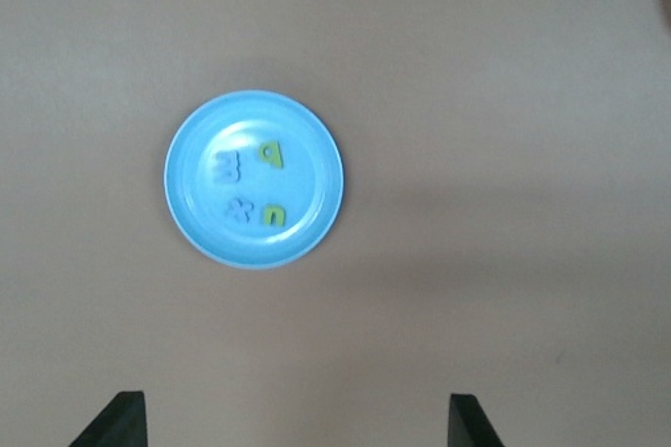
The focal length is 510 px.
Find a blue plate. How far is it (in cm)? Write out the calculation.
Pixel: (252, 174)
Endpoints: (165, 179), (342, 179)
Size in pixels = 342 - 165 = 177 px
Real size ~ 19.9 cm
Distance from the camera = focal length * real size / size in pixels = 510 * 19.9 / 177 = 57.3 cm
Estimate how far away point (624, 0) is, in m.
0.596
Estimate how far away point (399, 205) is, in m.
0.619
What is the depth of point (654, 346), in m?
0.686
